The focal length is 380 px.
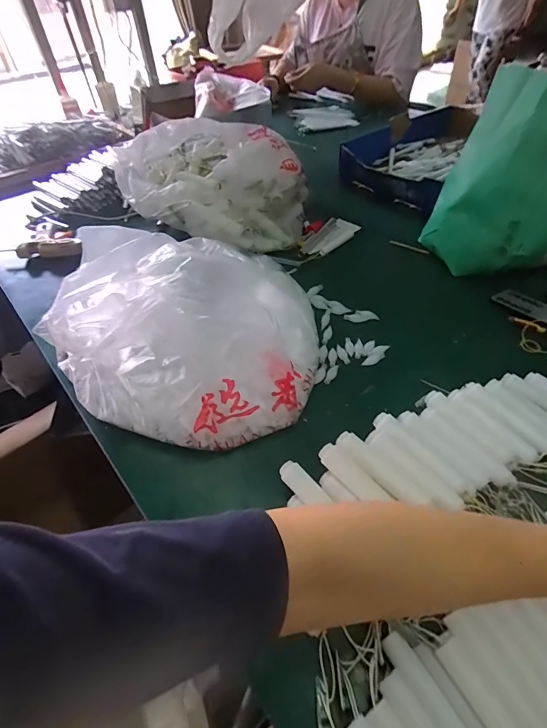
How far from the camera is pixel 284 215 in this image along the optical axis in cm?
67.4

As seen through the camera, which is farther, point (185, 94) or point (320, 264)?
point (185, 94)

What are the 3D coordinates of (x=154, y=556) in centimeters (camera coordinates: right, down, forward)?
(-5.4, 8.7, 17.5)

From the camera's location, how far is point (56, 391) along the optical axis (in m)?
1.562

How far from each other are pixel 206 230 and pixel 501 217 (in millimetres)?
444

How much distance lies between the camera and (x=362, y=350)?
47.9cm

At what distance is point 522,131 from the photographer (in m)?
0.432

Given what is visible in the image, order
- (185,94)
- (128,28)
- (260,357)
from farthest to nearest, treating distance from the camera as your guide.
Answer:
(128,28), (185,94), (260,357)

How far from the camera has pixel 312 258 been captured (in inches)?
25.34

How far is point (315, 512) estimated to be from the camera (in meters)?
0.214

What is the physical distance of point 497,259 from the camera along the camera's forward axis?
0.527 m

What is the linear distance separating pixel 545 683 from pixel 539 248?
0.474 m

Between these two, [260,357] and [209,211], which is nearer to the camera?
[260,357]

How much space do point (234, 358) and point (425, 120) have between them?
79.3 centimetres

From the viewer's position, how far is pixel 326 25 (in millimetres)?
1167

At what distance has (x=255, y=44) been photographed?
1.541 ft

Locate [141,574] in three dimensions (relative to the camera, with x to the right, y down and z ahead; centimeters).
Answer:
(-5.7, 9.1, 16.8)

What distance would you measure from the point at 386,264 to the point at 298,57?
113.1 cm

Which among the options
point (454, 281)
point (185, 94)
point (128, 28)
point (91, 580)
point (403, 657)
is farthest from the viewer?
point (128, 28)

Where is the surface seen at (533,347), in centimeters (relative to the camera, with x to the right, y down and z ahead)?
(31.7, -2.0, 46.6)

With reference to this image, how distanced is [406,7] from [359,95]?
24.1 cm

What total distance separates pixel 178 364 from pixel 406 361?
273 millimetres

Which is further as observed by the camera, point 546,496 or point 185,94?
point 185,94
